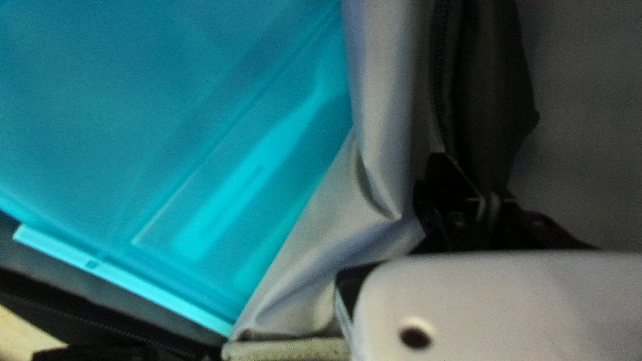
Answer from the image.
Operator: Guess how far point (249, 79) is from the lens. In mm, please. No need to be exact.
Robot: ~141 millimeters
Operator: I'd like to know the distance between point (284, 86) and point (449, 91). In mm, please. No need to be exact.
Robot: ~65 millimeters
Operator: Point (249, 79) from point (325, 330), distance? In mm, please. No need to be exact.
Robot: ~111 millimeters
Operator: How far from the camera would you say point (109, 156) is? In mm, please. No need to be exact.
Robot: ~124 millimeters
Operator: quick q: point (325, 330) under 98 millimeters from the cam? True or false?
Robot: False
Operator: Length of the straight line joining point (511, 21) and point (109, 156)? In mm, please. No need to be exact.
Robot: ~141 millimeters
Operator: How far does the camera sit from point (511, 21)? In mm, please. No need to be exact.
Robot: ~110 millimeters
